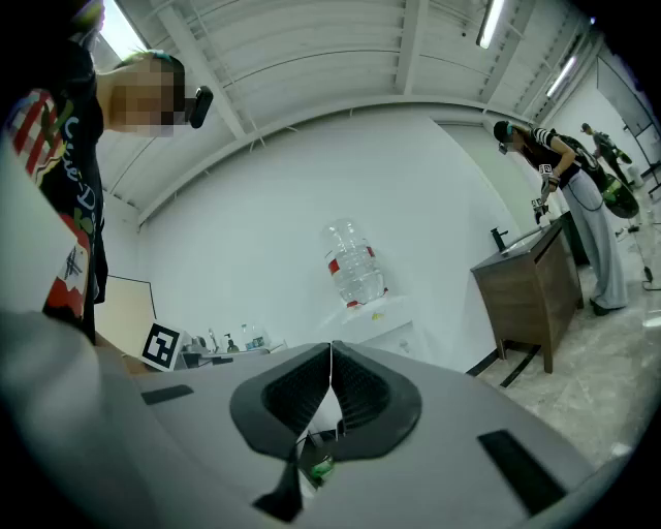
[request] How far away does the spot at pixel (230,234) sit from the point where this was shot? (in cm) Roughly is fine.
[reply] About 120 cm.
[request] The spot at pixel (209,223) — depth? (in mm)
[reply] About 1264 mm.
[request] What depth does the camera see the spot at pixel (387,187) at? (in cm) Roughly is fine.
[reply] About 112 cm.
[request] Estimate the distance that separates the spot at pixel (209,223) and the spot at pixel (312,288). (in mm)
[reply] About 1222 mm.
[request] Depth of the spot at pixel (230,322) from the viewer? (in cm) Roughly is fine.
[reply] About 102 cm.
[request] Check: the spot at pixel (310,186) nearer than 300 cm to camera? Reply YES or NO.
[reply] YES.
